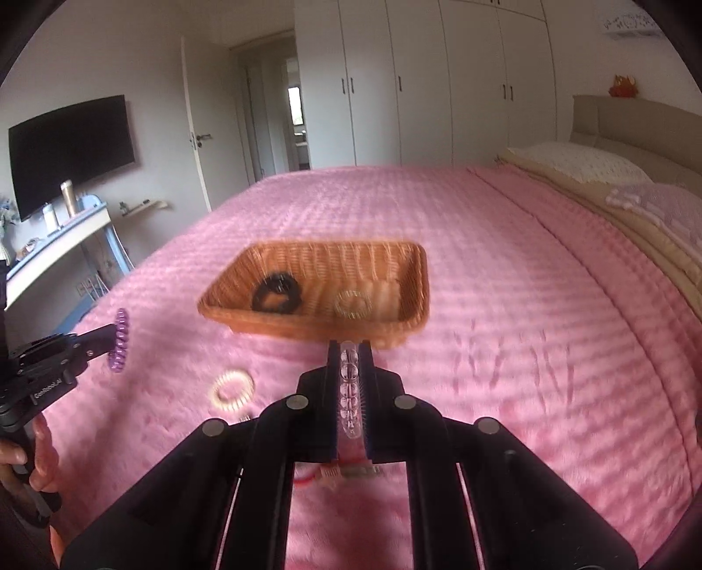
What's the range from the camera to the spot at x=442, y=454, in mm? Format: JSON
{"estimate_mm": 57}
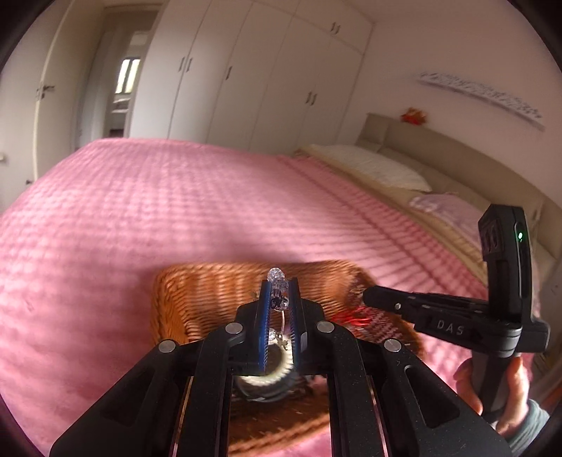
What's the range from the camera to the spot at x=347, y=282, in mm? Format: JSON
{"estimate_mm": 314}
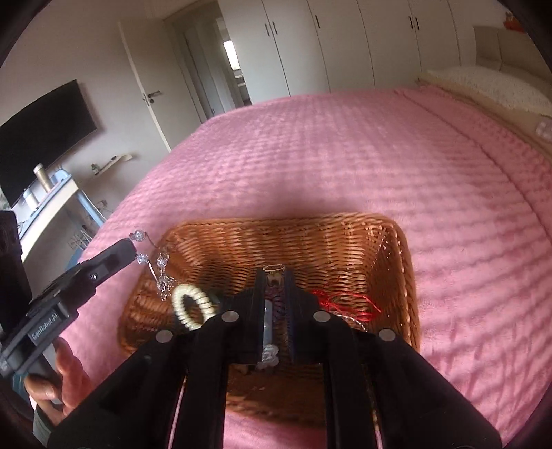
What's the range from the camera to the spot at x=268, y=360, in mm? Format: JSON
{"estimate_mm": 160}
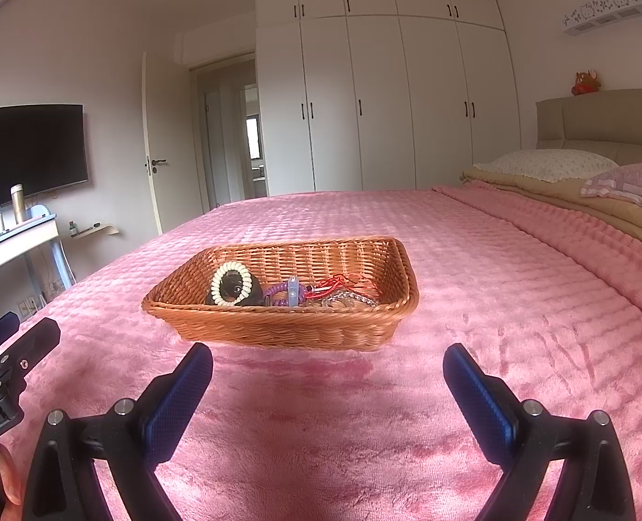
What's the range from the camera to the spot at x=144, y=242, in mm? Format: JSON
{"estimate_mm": 1957}
